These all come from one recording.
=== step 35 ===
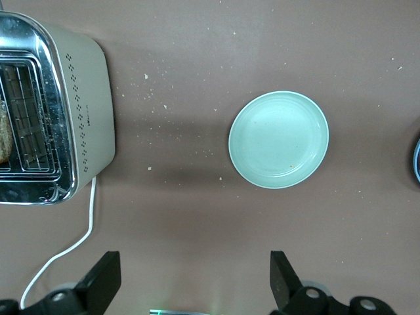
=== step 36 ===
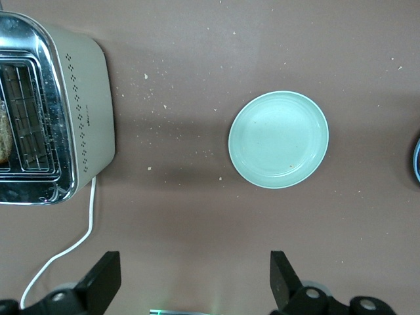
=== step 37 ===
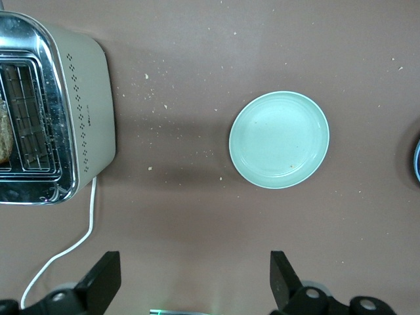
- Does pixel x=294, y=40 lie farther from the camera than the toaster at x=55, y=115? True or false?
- True
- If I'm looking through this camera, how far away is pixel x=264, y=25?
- 45.7 cm
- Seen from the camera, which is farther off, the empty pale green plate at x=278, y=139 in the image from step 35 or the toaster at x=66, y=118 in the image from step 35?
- The empty pale green plate
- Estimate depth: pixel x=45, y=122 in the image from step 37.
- 32.2 cm
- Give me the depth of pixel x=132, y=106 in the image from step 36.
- 49.7 cm
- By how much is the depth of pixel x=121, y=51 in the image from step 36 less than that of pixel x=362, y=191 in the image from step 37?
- 10.1 cm
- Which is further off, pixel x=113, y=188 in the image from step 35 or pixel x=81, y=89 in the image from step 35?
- Pixel x=113, y=188 in the image from step 35
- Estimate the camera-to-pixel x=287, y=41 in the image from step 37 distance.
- 46.5 cm
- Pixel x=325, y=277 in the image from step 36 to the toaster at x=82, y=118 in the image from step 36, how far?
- 65.7 cm
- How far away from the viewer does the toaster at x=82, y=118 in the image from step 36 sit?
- 36.3 cm
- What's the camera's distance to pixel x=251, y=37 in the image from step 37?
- 46.2 cm
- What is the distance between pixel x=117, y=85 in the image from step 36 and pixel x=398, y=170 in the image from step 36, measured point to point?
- 61.5 cm
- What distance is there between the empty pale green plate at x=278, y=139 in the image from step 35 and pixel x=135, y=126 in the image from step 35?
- 29.1 cm
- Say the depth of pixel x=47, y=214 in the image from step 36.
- 56.9 cm
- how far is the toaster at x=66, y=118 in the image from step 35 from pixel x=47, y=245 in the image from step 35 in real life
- 42.2 cm
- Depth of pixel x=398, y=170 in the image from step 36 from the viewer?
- 55.2 cm
